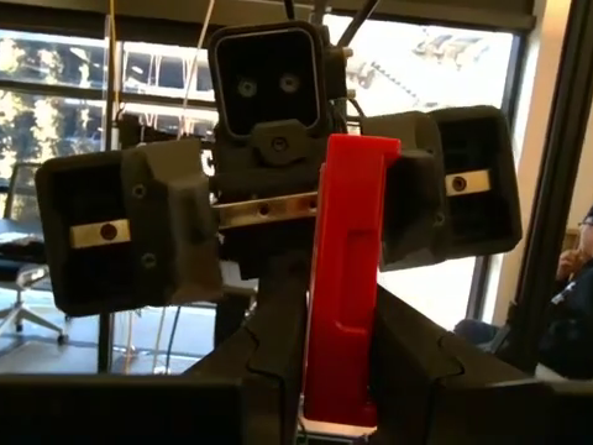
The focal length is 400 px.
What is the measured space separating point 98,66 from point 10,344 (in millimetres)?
2178

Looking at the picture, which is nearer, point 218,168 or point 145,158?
point 145,158

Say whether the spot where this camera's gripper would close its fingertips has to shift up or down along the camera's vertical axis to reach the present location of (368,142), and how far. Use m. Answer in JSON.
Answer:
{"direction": "up", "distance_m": 0.037}

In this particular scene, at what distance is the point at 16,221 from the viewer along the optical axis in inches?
95.08

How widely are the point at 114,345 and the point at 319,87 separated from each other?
8.066 feet

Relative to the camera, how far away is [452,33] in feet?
10.398

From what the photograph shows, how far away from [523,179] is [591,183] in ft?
1.421

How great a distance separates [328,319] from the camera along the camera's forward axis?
83 millimetres

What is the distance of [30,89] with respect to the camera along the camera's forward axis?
3225 millimetres

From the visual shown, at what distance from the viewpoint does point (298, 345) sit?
0.072 m

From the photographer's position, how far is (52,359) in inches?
94.10

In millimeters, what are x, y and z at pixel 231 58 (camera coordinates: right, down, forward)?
(-29, -72, 176)

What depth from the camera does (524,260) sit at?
553 millimetres

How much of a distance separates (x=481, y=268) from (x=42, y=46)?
403.6cm

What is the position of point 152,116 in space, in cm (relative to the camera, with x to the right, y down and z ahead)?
(-119.7, -87.6, 330.4)

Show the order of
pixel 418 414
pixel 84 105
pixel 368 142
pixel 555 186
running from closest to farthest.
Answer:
pixel 418 414, pixel 368 142, pixel 555 186, pixel 84 105

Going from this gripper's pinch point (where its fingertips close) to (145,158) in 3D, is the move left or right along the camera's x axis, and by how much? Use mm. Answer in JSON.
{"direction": "left", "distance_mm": 64}

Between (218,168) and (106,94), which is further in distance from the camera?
(106,94)

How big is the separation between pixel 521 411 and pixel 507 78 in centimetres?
373.2

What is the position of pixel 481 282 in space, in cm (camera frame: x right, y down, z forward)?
(155.5, 50.6, 337.5)

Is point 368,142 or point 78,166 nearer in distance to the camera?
point 368,142

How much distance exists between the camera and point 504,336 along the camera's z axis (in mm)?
565

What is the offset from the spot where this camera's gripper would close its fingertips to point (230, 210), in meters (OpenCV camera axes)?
(-0.035, -0.025, 0.051)

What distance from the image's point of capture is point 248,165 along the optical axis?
0.174 metres

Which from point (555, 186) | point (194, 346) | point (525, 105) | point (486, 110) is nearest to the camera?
point (486, 110)

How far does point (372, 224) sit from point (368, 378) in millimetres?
33

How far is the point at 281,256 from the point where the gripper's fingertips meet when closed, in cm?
6.3
